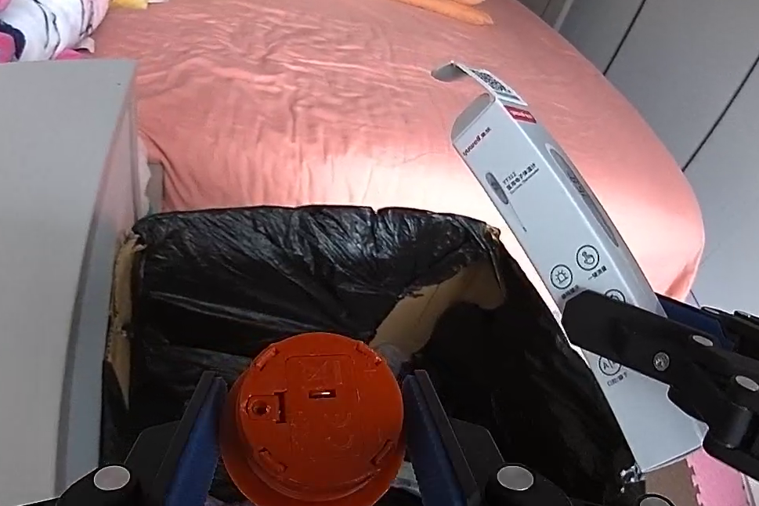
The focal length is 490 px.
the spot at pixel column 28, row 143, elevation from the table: 0.0 inches
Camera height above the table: 7.0 inches
